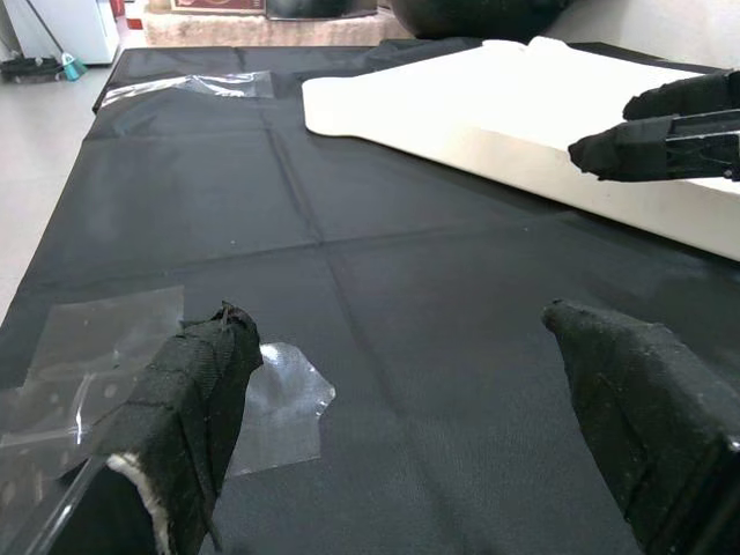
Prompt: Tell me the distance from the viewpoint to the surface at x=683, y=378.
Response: That's 6.6cm.

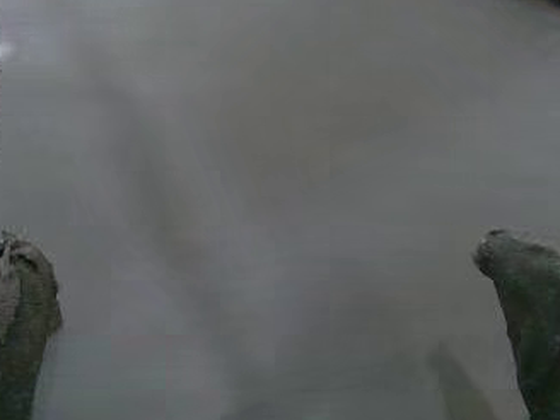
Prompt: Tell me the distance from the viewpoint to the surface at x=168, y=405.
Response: That's 11.3cm.

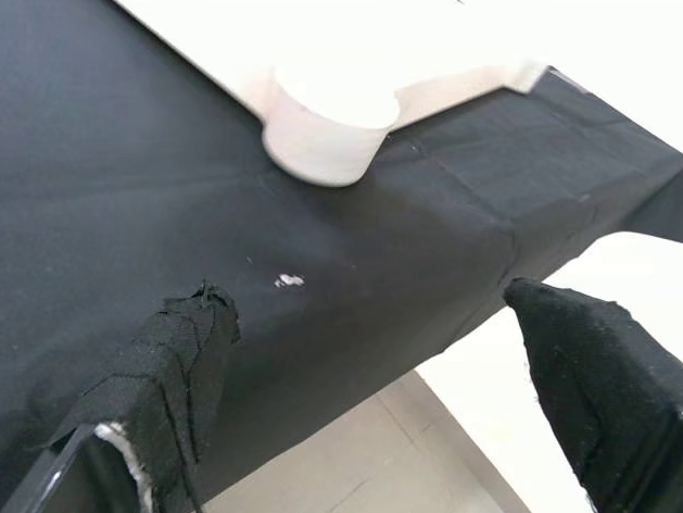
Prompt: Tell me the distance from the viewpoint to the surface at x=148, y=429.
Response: That's 6.2cm.

